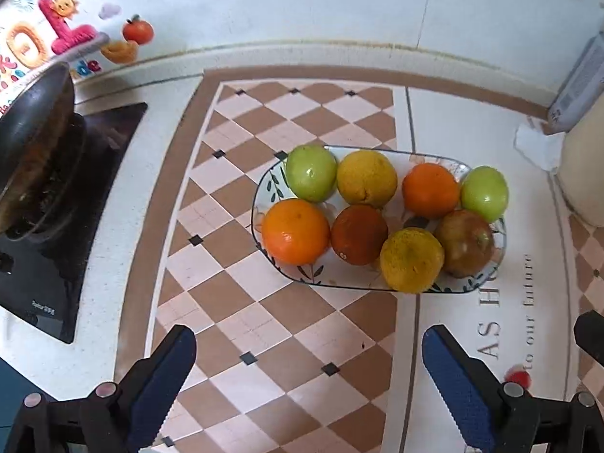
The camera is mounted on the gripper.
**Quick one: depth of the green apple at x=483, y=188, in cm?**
about 25.4 centimeters

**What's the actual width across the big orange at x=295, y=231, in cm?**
about 6.2 centimeters

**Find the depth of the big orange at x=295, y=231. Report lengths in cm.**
about 26.0 centimeters

